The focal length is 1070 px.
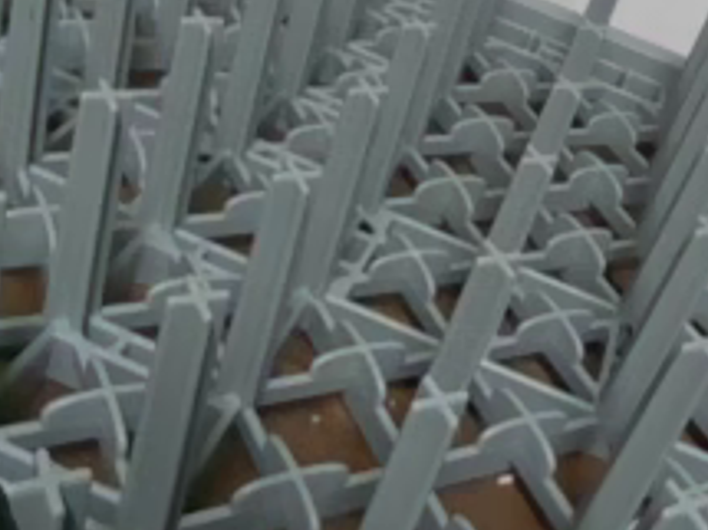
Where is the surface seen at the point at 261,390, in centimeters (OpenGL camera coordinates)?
(-2.5, -3.5, -31.7)

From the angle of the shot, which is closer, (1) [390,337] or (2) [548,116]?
(1) [390,337]

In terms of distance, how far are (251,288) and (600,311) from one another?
0.491 ft

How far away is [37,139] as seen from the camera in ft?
1.194

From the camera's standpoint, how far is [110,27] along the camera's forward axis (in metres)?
0.390

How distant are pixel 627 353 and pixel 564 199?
0.390 ft

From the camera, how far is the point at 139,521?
0.265 m

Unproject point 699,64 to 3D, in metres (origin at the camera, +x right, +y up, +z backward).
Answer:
(0.164, 0.095, -0.486)

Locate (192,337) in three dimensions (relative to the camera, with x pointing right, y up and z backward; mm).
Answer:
(-32, -14, -227)

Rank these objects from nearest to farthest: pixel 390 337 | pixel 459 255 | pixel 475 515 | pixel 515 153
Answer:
pixel 475 515 → pixel 390 337 → pixel 459 255 → pixel 515 153

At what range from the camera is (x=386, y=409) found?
328mm

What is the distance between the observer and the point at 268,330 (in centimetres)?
29.4

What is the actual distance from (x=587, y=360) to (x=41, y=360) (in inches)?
6.90

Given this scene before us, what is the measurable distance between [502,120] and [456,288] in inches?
4.36

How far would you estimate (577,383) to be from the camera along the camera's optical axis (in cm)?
35.2

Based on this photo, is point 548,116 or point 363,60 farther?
point 363,60

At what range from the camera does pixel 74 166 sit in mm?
283

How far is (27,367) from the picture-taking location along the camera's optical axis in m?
0.306

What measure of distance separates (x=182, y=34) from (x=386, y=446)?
0.436 ft

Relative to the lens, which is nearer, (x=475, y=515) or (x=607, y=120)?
(x=475, y=515)

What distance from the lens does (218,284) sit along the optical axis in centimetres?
34.4

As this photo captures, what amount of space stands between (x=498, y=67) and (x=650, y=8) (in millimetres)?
130

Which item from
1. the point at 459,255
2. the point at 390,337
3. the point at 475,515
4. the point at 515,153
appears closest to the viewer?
the point at 475,515
